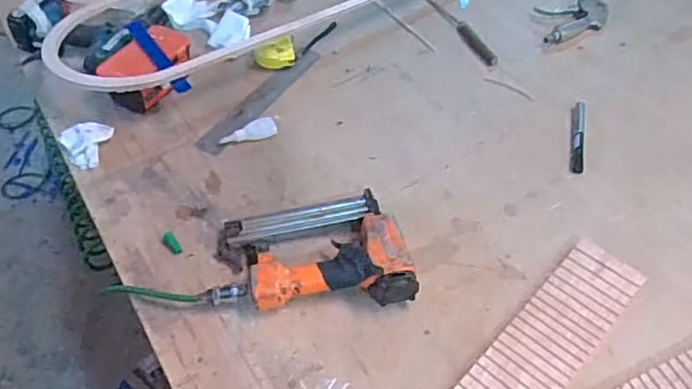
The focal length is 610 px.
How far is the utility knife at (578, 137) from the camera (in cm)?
93.6
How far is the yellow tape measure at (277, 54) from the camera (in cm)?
104.6
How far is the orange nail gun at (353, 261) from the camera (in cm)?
78.0
